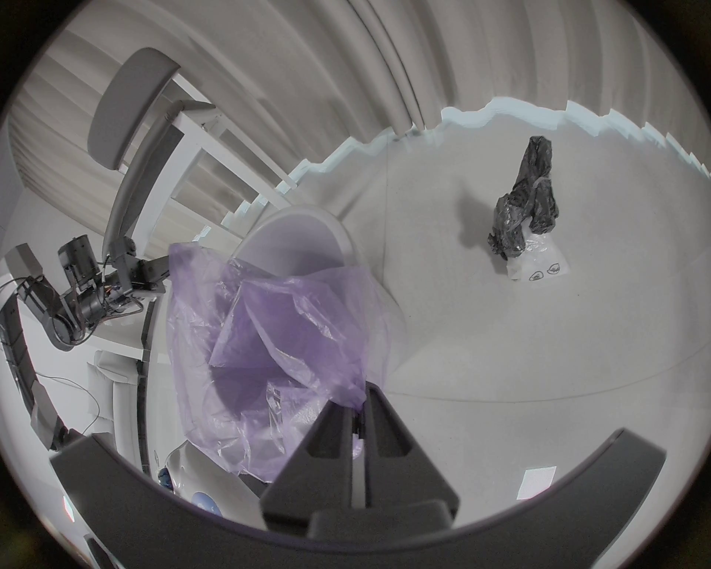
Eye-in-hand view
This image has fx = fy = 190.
**Question:** What's the distance from my viewpoint to the surface at (x=521, y=238) (cm)?
**Answer:** 20.4

**Question:** If I'm looking through this camera, how far away is the surface at (x=516, y=230) (cm)?
**Answer:** 20.3

**Question:** Assess if the surface at (x=190, y=262) is at a larger distance from the camera than the surface at (x=414, y=314).
**Answer:** no

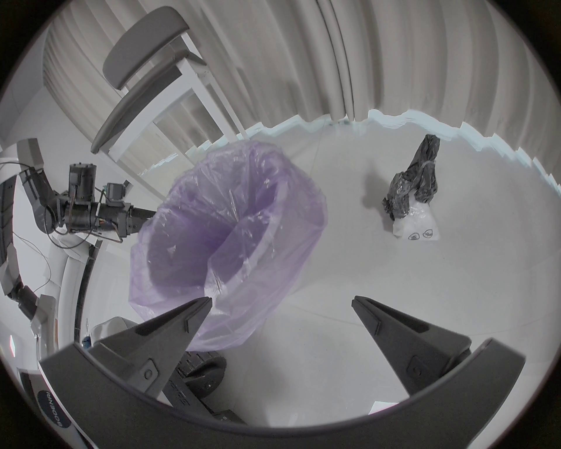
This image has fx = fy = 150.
**Question:** What's the distance from my viewpoint to the surface at (x=308, y=153) (cm)?
**Answer:** 51.4

**Question:** If I'm looking through this camera, how far away is the surface at (x=371, y=158) (cm)?
**Answer:** 40.6

**Question:** Assess if the surface at (x=363, y=132) is at a larger distance from the camera than the surface at (x=339, y=246).
**Answer:** yes

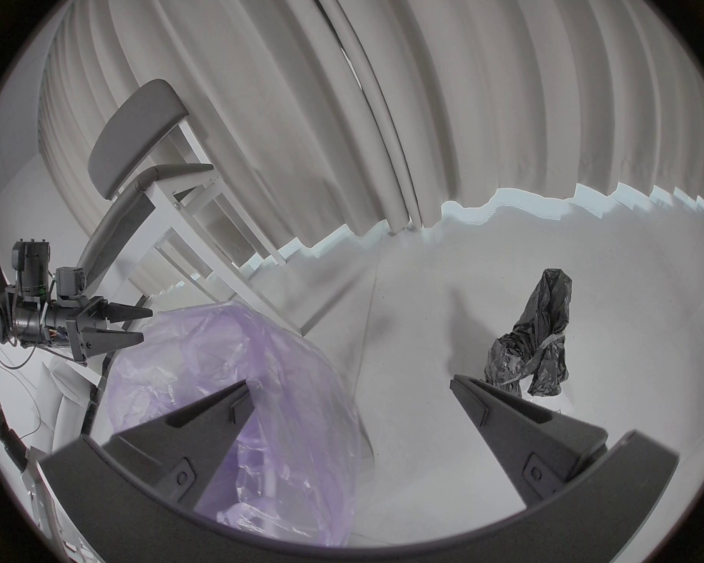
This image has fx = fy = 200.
**Question:** What's the distance from my viewpoint to the surface at (x=356, y=155) (cm)?
**Answer:** 49.2

**Question:** If I'm looking through this camera, how far away is the surface at (x=332, y=261) (cm)?
**Answer:** 63.0

**Question:** Assess if the surface at (x=408, y=111) is at a larger distance from the camera than the surface at (x=499, y=394).
**Answer:** yes

